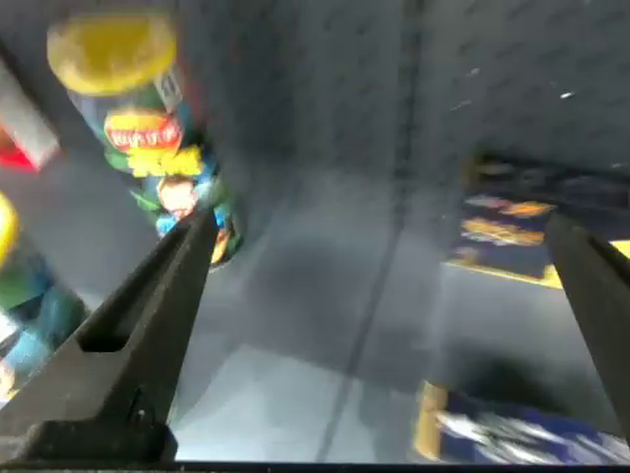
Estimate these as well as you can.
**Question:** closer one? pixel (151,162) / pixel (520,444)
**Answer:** It's pixel (520,444).

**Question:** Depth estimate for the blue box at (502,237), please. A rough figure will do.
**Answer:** About 32 cm from the camera.

